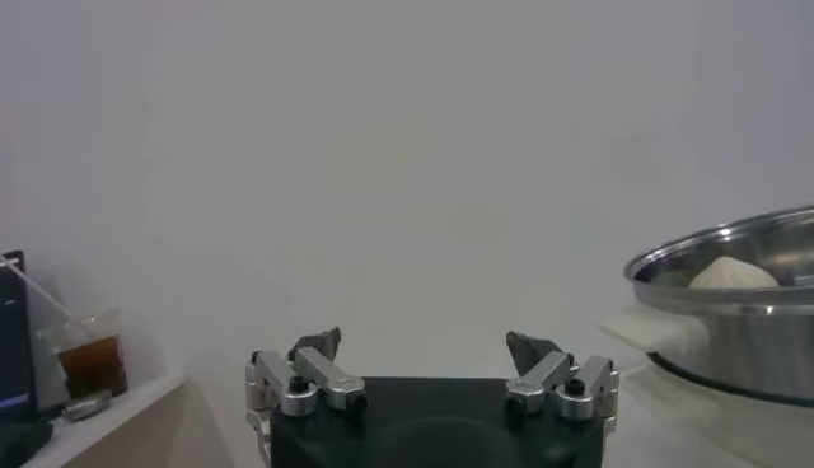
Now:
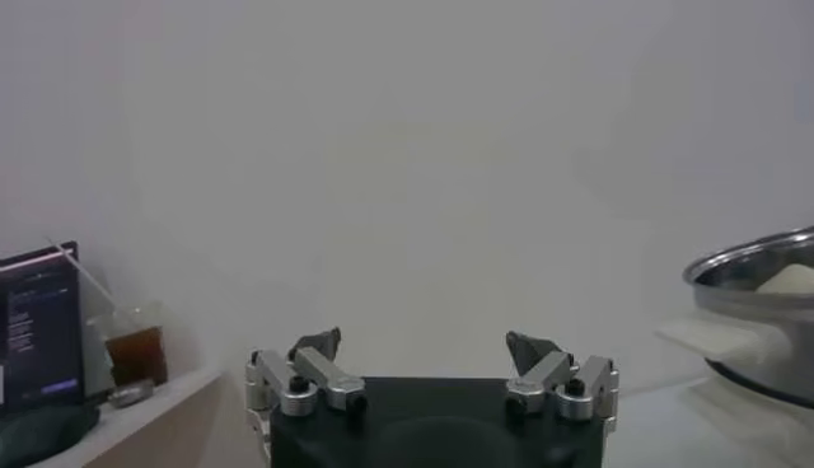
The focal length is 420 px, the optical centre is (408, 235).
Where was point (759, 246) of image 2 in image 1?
[693, 240]
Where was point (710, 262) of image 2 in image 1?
[649, 257]
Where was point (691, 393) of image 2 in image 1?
[629, 381]
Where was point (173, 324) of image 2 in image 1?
[131, 332]
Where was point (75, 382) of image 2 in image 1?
[27, 396]
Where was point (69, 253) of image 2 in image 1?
[13, 263]
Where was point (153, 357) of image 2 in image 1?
[110, 367]
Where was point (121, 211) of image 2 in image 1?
[71, 218]
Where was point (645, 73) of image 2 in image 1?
[594, 74]
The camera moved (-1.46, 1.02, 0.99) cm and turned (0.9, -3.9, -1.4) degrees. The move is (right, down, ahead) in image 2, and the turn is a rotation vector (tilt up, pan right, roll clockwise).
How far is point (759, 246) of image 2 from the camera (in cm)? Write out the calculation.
Same point in image 1: (693, 240)
Lens distortion: small
Without the rotation = (693, 240) rotated by (-0.9, 3.9, 1.4) degrees = (737, 255)
Shift in x = 737 − 759 = -22 px
Pixels from centre = 737 − 408 = 329 px
Depth = (focal length × move right − pixels from centre × move ahead) ÷ shift = (420 × (-1.46) − 329 × 0.99) ÷ (-22) = (-613.2 − 325.71) ÷ (-22) = -938.91 ÷ (-22) = 42.7 cm
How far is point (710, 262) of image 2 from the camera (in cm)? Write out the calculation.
Same point in image 1: (649, 257)
Lens distortion: small
Without the rotation = (649, 257) rotated by (-0.9, 3.9, 1.4) degrees = (688, 271)
Shift in x = 688 − 710 = -22 px
Pixels from centre = 688 − 408 = 280 px
Depth = (focal length × move right − pixels from centre × move ahead) ÷ shift = (420 × (-1.46) − 280 × 0.99) ÷ (-22) = (-613.2 − 277.2) ÷ (-22) = -890.4 ÷ (-22) = 40.5 cm
